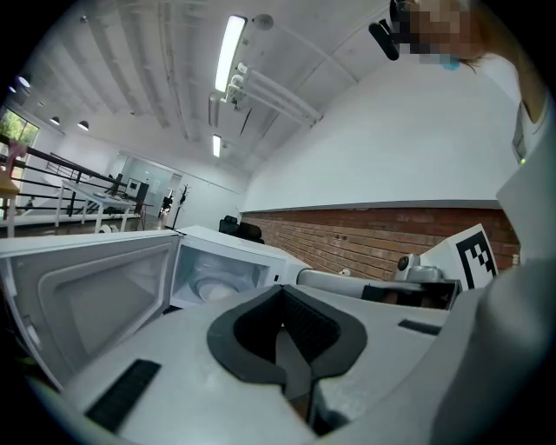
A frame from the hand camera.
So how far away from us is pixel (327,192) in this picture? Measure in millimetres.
approximately 1065 mm

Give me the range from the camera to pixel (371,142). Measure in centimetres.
approximately 76.7 cm

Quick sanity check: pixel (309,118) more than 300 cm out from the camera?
no

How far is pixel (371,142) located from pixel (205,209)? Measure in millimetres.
approximately 4647 mm

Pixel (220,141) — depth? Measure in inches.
approximately 115.9 in

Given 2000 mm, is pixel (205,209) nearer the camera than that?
no

